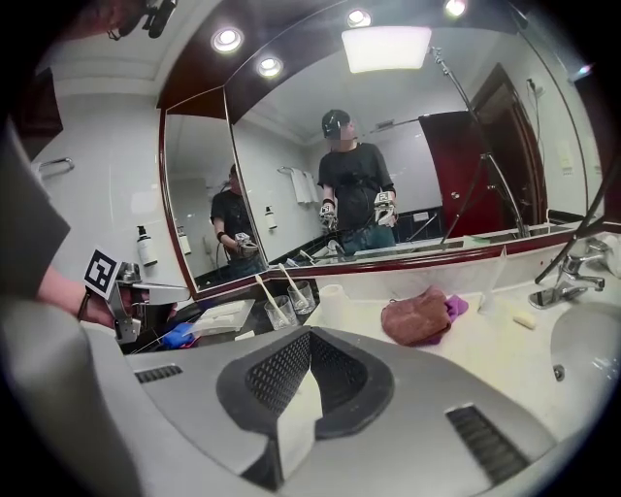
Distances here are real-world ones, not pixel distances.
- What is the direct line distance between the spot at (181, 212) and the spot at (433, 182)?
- 330.7 cm
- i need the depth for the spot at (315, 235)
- 166.5 cm
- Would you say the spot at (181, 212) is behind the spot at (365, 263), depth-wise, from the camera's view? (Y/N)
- Y
